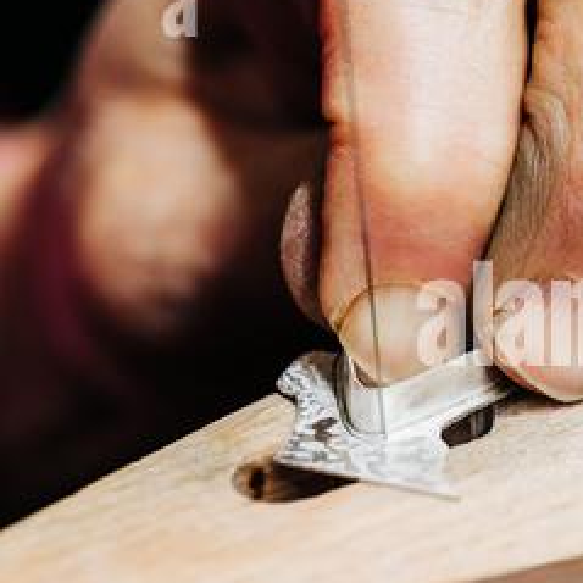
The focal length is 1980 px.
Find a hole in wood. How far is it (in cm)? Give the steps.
Position in the image: (281, 484)
Edges: (232, 479), (350, 481)
Span in the image = sqrt((350 - 232)^2 + (481 - 479)^2) = 118 px
Real span ≈ 1.0 cm
Depth = focal length * real span / span in the image = 1980 * 1.0 / 118 = 16.8 cm
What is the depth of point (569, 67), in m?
0.185
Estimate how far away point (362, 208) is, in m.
0.176
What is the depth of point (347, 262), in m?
0.176
